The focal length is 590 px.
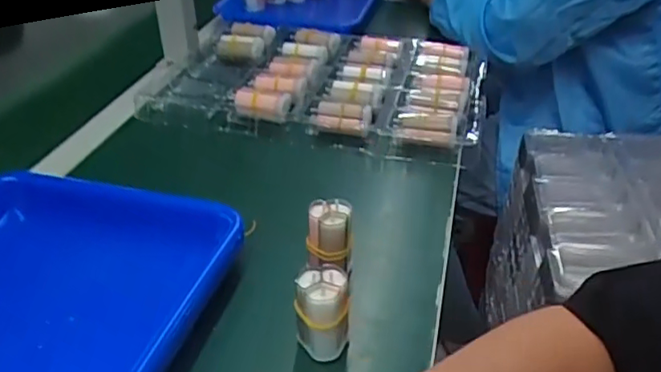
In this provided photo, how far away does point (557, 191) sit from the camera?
0.627m

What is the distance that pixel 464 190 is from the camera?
1047 mm

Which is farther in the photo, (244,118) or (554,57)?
(554,57)

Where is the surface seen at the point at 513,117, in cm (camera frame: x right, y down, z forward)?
(32.8, -12.3, 105.8)

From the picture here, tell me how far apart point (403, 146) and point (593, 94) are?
1.397ft

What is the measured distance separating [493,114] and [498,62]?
24.8 centimetres

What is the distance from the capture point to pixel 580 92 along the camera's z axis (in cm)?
91.5

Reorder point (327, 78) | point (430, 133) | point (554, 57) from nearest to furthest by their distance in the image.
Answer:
1. point (430, 133)
2. point (327, 78)
3. point (554, 57)

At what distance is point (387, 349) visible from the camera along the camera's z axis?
17.91 inches

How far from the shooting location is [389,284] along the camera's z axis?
50.4 cm

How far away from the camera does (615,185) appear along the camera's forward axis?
2.108ft

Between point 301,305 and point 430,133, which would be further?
point 430,133

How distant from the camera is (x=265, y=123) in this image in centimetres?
70.0

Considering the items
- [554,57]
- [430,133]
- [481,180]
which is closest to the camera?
[430,133]

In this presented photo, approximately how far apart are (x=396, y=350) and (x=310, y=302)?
9.9cm

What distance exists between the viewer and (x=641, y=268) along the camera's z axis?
0.317m

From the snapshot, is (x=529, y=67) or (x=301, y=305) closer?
(x=301, y=305)

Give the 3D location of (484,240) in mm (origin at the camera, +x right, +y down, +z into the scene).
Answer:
(288, 102, 1111)

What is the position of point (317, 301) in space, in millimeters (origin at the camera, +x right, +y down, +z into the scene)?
(-9, 78, 401)

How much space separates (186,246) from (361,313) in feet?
0.563

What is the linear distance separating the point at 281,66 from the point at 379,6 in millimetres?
483

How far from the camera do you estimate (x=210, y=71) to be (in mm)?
835

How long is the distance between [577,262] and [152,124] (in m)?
0.507
